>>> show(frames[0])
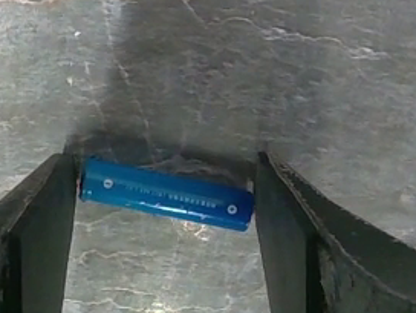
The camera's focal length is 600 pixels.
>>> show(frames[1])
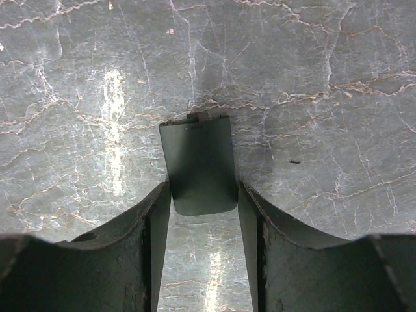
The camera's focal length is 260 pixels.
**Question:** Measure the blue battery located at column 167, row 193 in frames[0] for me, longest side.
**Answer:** 4.3 cm

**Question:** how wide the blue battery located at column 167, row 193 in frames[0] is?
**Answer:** 1.0 cm

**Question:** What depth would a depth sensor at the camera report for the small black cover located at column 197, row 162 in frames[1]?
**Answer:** 13.9 cm

